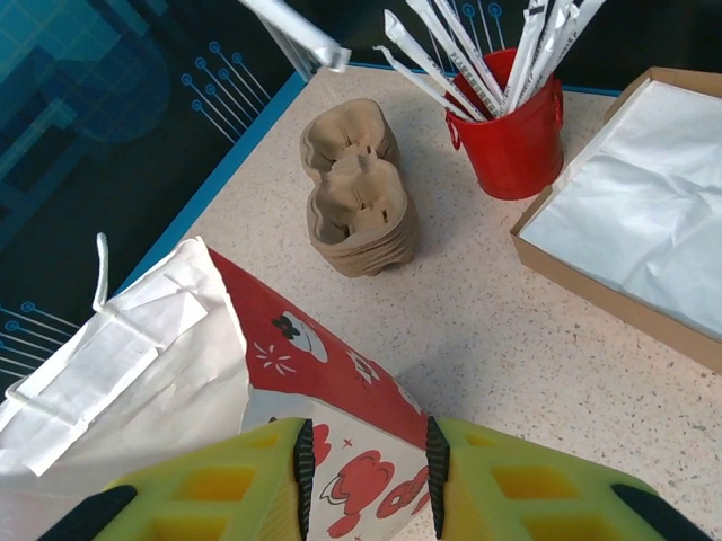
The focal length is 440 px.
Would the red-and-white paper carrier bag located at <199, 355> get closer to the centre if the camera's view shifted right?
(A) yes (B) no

B

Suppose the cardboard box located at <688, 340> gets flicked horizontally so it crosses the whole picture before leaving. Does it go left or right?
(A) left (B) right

A

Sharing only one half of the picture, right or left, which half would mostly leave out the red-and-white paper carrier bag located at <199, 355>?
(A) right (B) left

A

